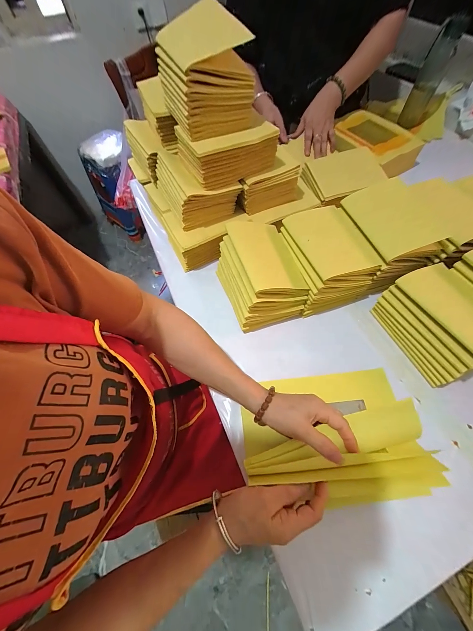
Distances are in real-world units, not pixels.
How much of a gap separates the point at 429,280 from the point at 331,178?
391 millimetres

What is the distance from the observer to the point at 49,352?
0.167 metres

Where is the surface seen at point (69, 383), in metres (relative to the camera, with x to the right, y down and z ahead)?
(-0.117, 0.048, 0.167)

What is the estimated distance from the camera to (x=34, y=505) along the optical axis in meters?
0.147

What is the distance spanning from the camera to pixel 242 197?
1.621 ft

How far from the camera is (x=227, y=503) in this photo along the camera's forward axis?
0.260 meters

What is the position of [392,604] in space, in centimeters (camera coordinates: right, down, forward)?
(18.4, 34.0, 28.2)

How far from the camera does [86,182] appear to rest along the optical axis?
1.723 metres

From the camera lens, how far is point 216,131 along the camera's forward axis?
0.413 m

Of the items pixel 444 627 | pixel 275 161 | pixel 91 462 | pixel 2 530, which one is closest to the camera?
pixel 2 530

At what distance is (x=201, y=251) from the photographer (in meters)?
0.499

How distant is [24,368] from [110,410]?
2.62 inches

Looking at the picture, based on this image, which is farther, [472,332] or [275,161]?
[275,161]

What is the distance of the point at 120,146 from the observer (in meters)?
1.419

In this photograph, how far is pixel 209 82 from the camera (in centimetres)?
35.7

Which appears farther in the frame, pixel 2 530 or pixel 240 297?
pixel 240 297

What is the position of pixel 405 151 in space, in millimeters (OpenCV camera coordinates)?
(446, -433, 631)

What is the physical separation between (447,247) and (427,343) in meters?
0.174

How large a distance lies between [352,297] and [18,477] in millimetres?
496

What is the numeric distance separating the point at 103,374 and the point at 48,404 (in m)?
0.040

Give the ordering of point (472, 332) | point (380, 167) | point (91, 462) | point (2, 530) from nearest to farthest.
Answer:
point (2, 530)
point (91, 462)
point (472, 332)
point (380, 167)

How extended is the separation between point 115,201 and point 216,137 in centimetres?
101.4

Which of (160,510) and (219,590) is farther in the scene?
(219,590)
